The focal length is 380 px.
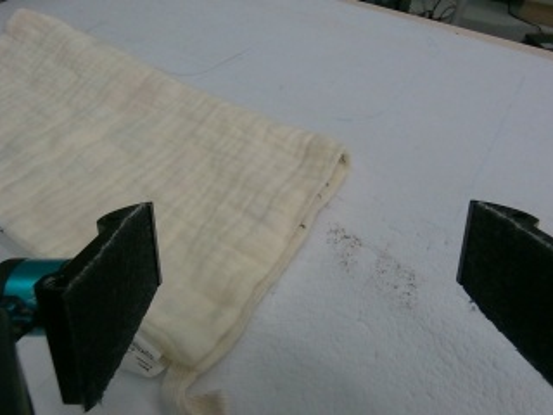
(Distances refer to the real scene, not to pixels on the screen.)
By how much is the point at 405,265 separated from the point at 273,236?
0.206ft

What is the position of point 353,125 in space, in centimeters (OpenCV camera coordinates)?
(5.1, -5.4, 25.0)

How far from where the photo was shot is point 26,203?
192 mm

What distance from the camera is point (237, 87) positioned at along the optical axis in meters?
0.278

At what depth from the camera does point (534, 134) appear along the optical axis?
0.820 ft

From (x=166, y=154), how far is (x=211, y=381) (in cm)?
13.5

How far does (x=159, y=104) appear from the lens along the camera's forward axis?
253 mm

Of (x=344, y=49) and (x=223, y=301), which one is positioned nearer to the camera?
(x=223, y=301)

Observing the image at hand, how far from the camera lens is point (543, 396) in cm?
13.8

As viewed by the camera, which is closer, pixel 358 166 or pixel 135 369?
pixel 135 369

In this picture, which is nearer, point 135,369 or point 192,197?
point 135,369

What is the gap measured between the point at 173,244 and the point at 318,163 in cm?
9.2

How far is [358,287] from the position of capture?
166 mm

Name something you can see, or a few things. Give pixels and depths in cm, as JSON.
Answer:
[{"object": "cloth", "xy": [102, 165], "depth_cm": 21.5}, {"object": "small white tag", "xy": [146, 358], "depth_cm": 14.2}]

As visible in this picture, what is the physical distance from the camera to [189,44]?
0.326 metres

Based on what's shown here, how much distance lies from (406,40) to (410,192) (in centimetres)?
20.4

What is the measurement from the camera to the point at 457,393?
0.138 m

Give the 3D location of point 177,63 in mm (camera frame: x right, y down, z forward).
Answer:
(-80, -117, 301)
